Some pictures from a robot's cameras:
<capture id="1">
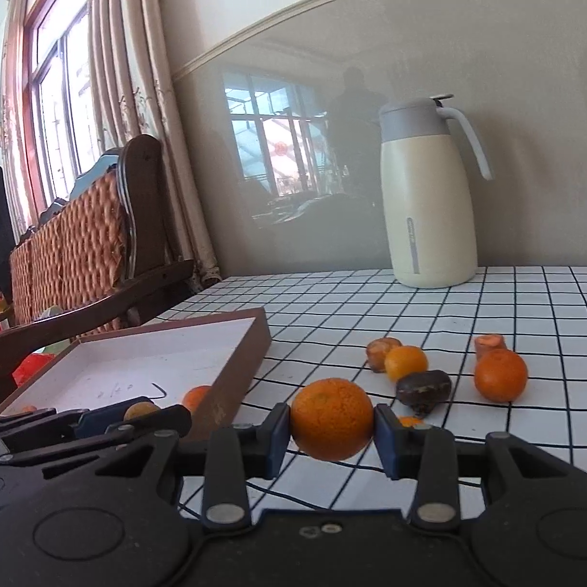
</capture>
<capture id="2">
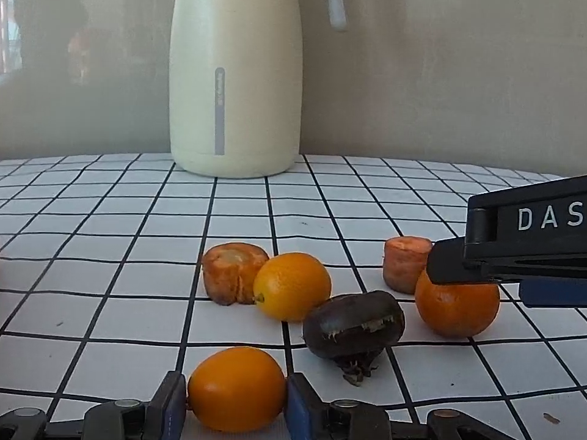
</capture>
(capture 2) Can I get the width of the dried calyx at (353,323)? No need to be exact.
4cm
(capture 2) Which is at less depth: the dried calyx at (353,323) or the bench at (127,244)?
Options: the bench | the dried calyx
the dried calyx
